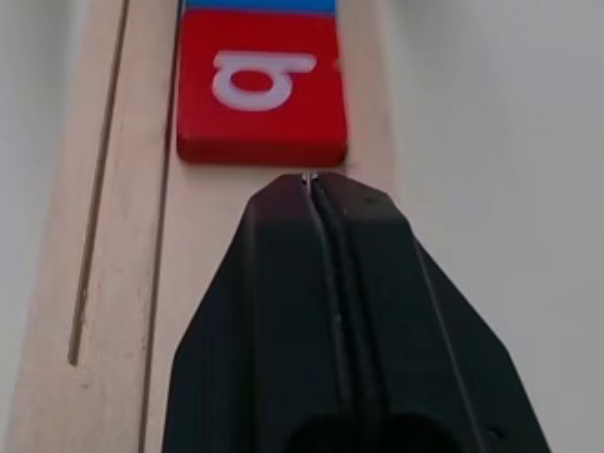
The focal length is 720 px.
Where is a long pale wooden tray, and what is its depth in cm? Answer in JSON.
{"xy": [144, 221], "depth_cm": 12.8}
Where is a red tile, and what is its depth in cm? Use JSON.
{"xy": [261, 90], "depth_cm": 13.2}
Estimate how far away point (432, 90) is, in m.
0.162
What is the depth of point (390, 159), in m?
0.147
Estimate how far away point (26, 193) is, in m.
0.138
